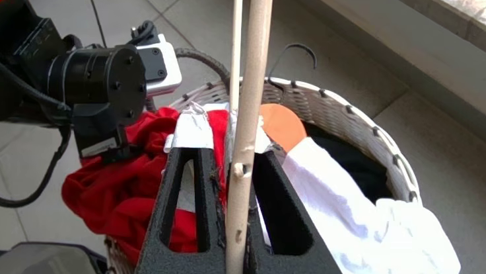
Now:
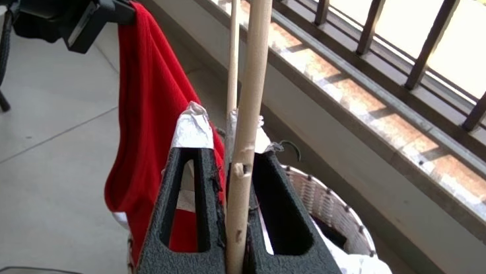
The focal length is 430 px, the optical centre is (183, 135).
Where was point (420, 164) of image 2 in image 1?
out of view
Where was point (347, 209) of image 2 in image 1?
[376, 131]
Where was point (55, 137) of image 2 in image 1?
hidden
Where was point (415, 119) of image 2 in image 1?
out of view
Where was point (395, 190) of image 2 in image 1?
[482, 72]
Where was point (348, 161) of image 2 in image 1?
[413, 42]
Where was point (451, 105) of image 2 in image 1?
out of view
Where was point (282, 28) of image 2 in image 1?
out of view
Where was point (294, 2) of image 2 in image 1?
out of view
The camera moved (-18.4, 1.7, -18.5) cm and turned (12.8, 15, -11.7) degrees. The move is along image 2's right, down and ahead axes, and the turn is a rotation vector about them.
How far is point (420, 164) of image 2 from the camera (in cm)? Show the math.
Match in image 1: out of view, so can't triangulate
Depth by eye ≈ 78.8 cm
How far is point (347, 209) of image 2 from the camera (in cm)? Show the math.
Match in image 1: (376, 131)
Lens distortion: small
Corrected for the turn = (376, 131) rotated by (-12.8, -15, 11.7) degrees = (244, 252)
Shift in x = 244 - 347 = -103 px
Pixels from centre = 244 - 183 = 61 px
Depth = (focal length · move right - pixels from centre · move ahead) / shift = (430 · (-18.4) - 61 · (-18.5)) / (-103) = (-7912 - (-1128.5)) / (-103) = -6783.5 / (-103) = 65.9 cm
